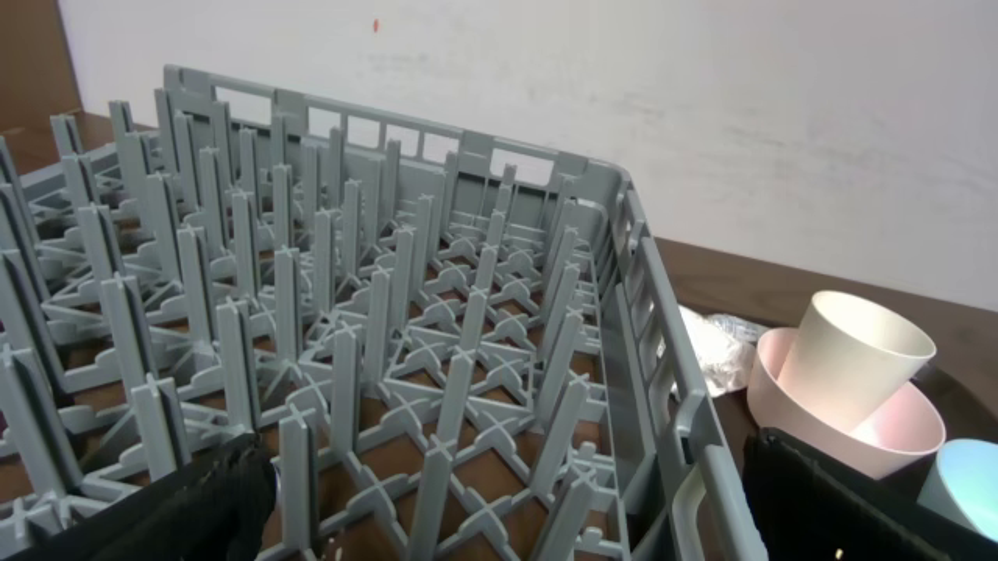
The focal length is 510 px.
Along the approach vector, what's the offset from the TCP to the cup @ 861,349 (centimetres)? 17.6 centimetres
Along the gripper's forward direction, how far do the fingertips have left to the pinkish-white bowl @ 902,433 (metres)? 0.181 metres
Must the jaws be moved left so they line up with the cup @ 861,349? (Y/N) N
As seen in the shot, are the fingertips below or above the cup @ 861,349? Below
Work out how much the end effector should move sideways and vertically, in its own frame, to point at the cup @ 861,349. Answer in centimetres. 21.0 centimetres to the right, 9.3 centimetres down
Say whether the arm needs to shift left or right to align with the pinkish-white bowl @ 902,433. Right
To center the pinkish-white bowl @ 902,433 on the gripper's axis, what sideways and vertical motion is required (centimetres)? 26.3 centimetres to the right, 16.3 centimetres down
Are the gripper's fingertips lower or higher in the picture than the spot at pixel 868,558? Higher
